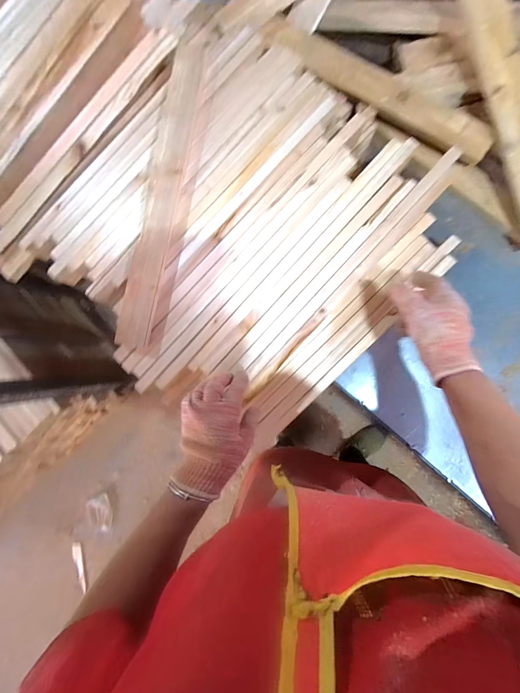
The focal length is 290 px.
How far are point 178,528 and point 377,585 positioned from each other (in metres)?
0.250

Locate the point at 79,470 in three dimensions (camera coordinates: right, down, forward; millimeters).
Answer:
(-804, 555, 1299)

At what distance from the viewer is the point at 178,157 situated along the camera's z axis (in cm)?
47.6

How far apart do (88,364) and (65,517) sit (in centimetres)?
85.4

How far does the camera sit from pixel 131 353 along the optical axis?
0.478m

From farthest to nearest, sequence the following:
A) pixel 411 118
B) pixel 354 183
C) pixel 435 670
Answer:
pixel 411 118 → pixel 354 183 → pixel 435 670

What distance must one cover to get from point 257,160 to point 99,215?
28.6 cm

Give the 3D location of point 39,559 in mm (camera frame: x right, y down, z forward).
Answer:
(-1169, 1129, 1541)

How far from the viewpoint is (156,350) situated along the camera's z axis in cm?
48.0

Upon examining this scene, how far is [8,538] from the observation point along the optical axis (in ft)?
4.833

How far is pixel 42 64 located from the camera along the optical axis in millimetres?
530

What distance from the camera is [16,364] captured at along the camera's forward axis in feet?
2.563

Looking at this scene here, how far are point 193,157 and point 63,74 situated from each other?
30.7cm

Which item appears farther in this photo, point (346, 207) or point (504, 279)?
point (504, 279)

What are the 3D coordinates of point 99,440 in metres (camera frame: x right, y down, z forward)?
(-0.742, 0.434, 1.350)

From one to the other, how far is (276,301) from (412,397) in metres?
0.305

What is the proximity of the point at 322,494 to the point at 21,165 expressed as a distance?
72.7 centimetres

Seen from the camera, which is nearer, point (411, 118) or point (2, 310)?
point (411, 118)

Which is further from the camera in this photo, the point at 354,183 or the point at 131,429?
the point at 131,429

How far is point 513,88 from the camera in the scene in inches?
18.02

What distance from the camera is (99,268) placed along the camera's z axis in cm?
49.2

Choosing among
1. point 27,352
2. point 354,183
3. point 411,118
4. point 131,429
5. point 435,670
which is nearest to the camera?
point 435,670

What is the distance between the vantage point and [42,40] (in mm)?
537
